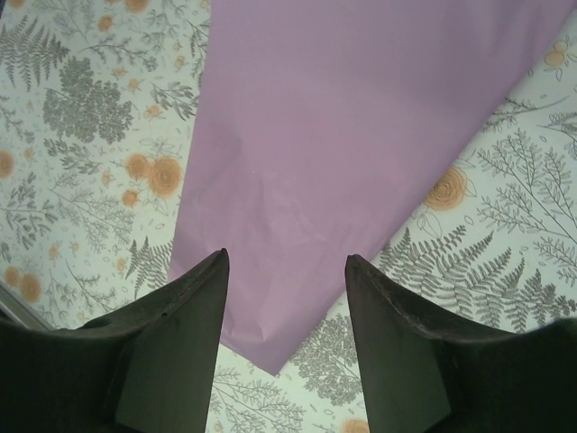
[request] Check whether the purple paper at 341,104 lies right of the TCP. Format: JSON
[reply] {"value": true}
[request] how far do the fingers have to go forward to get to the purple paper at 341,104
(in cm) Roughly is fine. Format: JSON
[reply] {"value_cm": 20}
